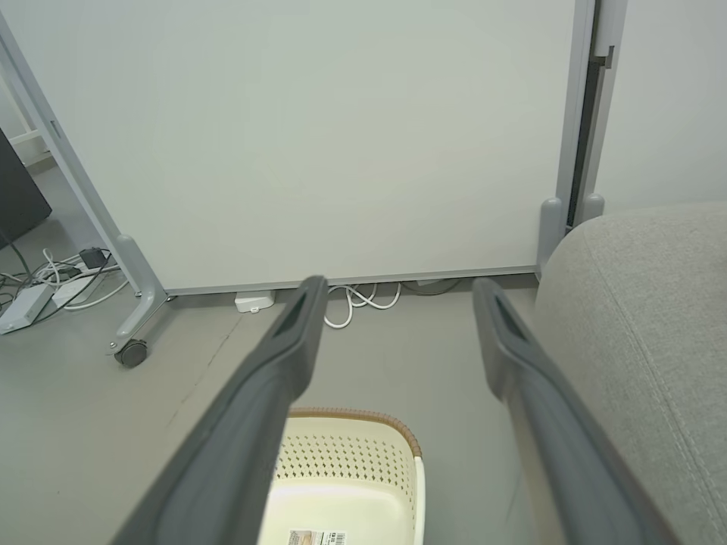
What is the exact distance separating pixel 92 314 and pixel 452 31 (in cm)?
117.1

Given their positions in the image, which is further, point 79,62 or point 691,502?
point 79,62

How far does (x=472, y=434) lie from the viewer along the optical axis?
0.601 metres

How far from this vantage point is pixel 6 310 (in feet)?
3.890

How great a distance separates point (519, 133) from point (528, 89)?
7.4 cm

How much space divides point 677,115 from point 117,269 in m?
1.574

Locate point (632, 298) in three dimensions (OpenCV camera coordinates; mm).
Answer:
(245, 24, 311)

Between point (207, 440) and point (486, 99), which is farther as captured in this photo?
point (486, 99)

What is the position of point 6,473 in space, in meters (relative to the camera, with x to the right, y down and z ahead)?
(-0.667, 0.376, 0.720)

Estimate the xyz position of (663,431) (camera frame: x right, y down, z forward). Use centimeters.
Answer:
(20.3, 10.9, 22.7)

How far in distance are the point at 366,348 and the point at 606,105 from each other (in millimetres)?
649

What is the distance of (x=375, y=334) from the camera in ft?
2.725

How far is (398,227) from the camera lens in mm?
791

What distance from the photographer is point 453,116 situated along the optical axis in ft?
2.107

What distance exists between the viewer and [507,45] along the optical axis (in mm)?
565

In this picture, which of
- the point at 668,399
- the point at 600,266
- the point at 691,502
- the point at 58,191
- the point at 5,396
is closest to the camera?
the point at 691,502

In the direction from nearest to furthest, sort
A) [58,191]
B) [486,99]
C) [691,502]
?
[691,502] → [486,99] → [58,191]

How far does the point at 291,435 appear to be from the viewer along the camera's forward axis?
0.530 m

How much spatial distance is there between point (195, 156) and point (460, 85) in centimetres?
52.8

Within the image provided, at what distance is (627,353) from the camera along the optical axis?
28.2 cm

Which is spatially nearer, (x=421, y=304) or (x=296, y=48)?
(x=296, y=48)

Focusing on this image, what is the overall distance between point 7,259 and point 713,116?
2.214 meters

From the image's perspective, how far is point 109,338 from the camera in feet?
3.301
